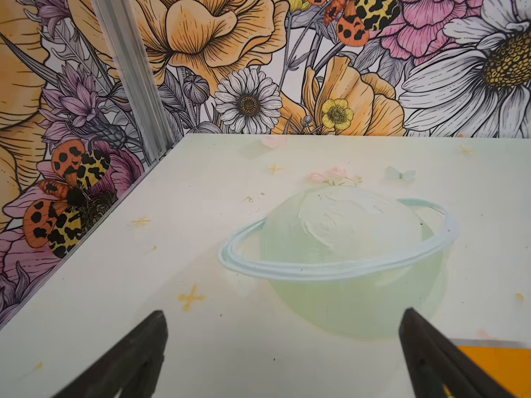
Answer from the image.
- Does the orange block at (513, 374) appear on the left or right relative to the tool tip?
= right
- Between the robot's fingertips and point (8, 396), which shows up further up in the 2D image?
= the robot's fingertips
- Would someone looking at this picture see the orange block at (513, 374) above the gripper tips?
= no
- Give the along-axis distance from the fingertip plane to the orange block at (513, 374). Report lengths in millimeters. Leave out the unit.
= 26
